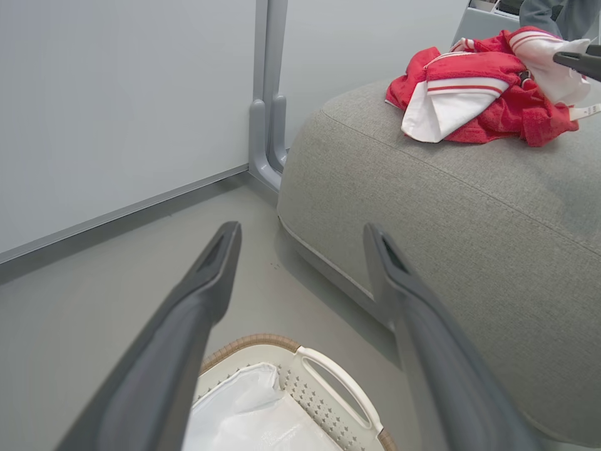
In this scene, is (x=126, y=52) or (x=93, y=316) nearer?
(x=126, y=52)

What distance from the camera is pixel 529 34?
35.1 centimetres

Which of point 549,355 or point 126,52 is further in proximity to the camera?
point 126,52

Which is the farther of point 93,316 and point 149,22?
point 93,316

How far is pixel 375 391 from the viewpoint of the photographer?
471 mm

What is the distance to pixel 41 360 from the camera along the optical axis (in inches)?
16.81

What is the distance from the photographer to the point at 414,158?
0.37m

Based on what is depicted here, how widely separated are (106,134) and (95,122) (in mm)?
26

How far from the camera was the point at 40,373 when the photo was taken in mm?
415

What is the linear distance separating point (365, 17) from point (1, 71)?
2.552 feet

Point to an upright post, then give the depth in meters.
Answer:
(268, 94), 0.686 meters

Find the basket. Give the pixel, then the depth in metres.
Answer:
(330, 376), 0.329 metres

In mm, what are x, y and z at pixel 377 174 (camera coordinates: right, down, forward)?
(98, -65, 387)

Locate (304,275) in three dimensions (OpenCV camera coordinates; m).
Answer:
(0.008, 0.101, 0.617)

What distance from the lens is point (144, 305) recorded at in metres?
0.52

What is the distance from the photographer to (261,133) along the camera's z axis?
2.328ft

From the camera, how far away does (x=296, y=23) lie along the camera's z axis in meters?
0.63

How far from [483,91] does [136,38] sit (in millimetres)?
480

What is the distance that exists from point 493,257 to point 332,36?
64.8cm
